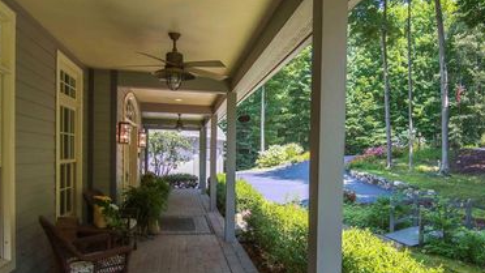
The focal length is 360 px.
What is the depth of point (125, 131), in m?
6.117
